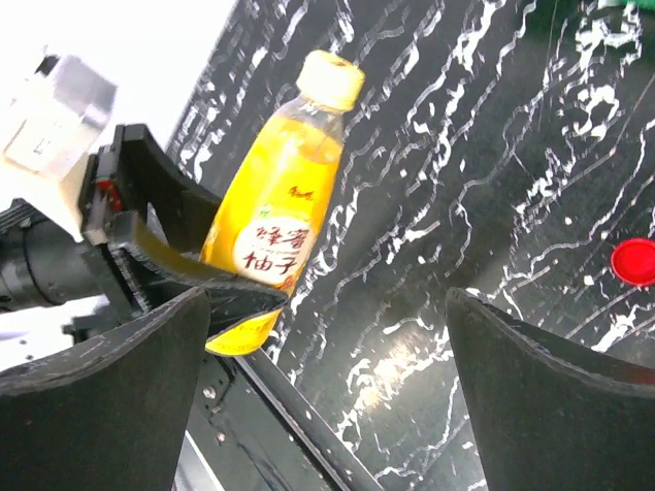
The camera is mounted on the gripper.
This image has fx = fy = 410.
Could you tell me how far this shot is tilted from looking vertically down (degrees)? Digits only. 36
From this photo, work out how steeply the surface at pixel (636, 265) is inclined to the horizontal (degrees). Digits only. 8
